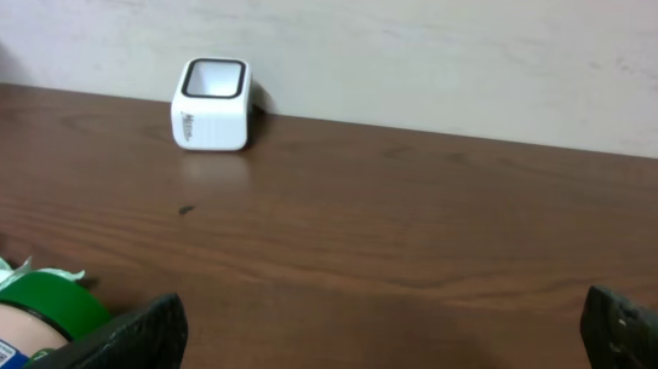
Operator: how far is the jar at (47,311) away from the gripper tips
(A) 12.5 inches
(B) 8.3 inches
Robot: (B)
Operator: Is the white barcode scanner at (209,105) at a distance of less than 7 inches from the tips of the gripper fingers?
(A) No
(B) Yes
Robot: (A)
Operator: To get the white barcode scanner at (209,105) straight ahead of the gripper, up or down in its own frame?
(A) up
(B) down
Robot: (B)
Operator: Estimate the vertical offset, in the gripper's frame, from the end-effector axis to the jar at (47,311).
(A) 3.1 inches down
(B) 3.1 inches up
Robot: (A)
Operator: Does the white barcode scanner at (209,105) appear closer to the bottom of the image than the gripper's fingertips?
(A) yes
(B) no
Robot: (B)
